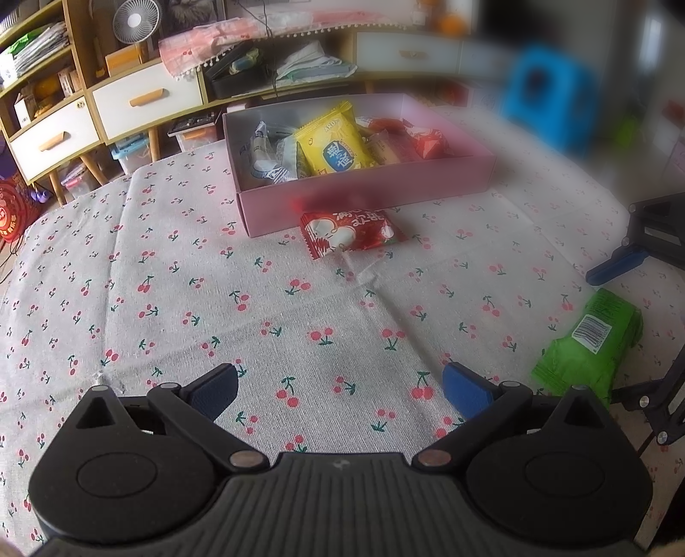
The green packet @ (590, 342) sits 5.6 inches from the camera.
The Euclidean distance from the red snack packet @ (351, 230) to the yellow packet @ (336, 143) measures 3.6 inches.
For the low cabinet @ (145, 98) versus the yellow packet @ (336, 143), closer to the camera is the yellow packet.
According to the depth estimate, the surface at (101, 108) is 26.7 inches from the camera.
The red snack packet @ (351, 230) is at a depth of 8.9 inches.
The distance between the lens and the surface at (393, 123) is 12.1 inches.
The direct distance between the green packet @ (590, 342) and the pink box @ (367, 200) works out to 7.9 inches.
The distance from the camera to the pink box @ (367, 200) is 10.3 inches.
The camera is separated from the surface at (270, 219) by 9.5 inches.
